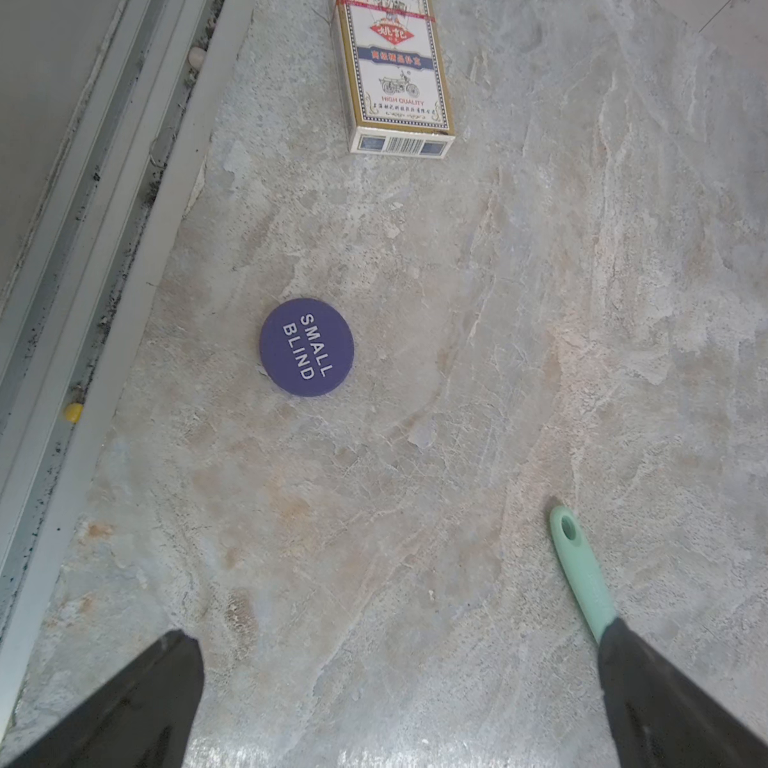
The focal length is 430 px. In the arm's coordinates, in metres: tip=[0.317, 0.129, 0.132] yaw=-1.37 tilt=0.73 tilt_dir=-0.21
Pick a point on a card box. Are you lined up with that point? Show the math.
Card box: at (397, 72)
Where the gripper would land, going straight down: (318, 562)
Offset right in the image ≈ 0.032 m
Offset up in the image ≈ 0.247 m
Image right, in the arm's axes = (cos(yaw), sin(yaw)) = (cos(-1.37), sin(-1.37)) = (0.199, -0.980)
Image up, in the arm's axes = (-sin(yaw), cos(yaw)) = (0.980, 0.199)
Move = offset right * image right + offset up * image up = 0.032 * (0.199, -0.980) + 0.247 * (0.980, 0.199) = (0.248, 0.018) m
Goal = tip + move = (0.317, 0.129) + (0.248, 0.018) = (0.565, 0.147) m
Distance to move = sqrt(0.248^2 + 0.018^2) = 0.249 m
Lined up (within 0.02 m)? 0.249 >= 0.02, so no
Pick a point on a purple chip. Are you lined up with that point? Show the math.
Purple chip: at (306, 346)
Where the gripper would land, going straight down: (318, 562)
Offset right in the image ≈ -0.011 m
Offset up in the image ≈ 0.098 m
Image right, in the arm's axes = (cos(yaw), sin(yaw)) = (cos(-1.37), sin(-1.37)) = (0.199, -0.980)
Image up, in the arm's axes = (-sin(yaw), cos(yaw)) = (0.980, 0.199)
Move = offset right * image right + offset up * image up = -0.011 * (0.199, -0.980) + 0.098 * (0.980, 0.199) = (0.094, 0.030) m
Goal = tip + move = (0.317, 0.129) + (0.094, 0.030) = (0.411, 0.159) m
Distance to move = sqrt(0.094^2 + 0.030^2) = 0.099 m
Lined up (within 0.02 m)? 0.099 >= 0.02, so no
